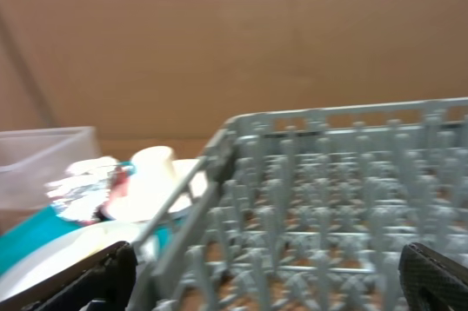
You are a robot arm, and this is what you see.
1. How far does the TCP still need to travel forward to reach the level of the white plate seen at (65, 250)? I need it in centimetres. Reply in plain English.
Along the gripper's pointing direction, the white plate seen at (65, 250) lies ahead of the fingertips by 21.7 centimetres.
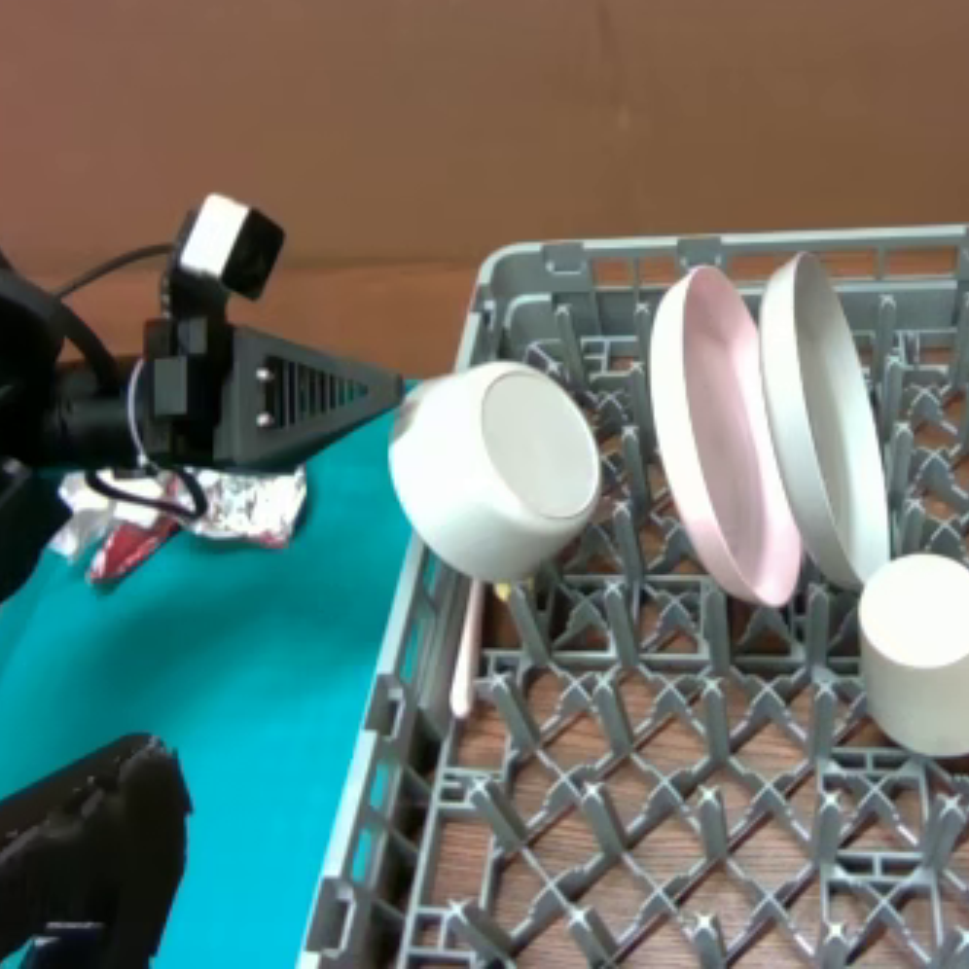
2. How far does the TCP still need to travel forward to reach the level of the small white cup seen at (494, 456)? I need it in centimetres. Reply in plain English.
Along the gripper's pointing direction, the small white cup seen at (494, 456) lies ahead of the fingertips by 33.3 centimetres.
